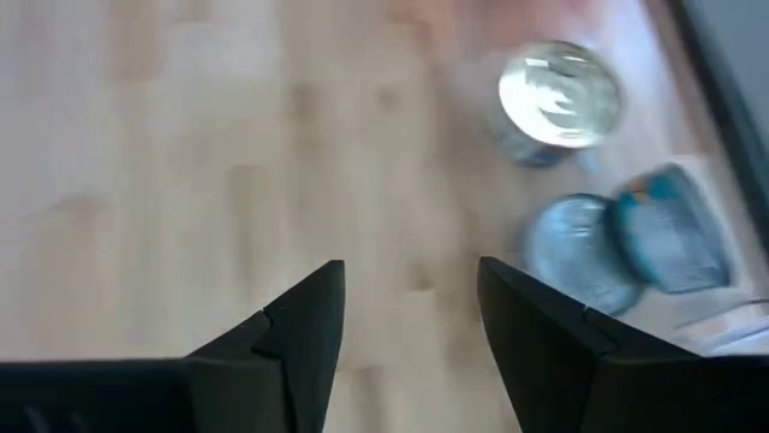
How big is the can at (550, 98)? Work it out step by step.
Actual span: about 8.4 cm
Opposite edges: (526, 46), (575, 149)
Span in pixels = sqrt((575 - 526)^2 + (149 - 46)^2) = 114 px
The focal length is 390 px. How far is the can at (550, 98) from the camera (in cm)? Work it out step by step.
Distance = focal length * actual span / span in pixels = 390 * 8.4 / 114 = 28.7 cm
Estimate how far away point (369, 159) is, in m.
0.298
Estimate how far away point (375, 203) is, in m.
0.290
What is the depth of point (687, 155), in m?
0.323
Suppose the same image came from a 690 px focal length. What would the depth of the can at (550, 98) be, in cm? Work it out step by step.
Distance = focal length * actual span / span in pixels = 690 * 8.4 / 114 = 50.8 cm
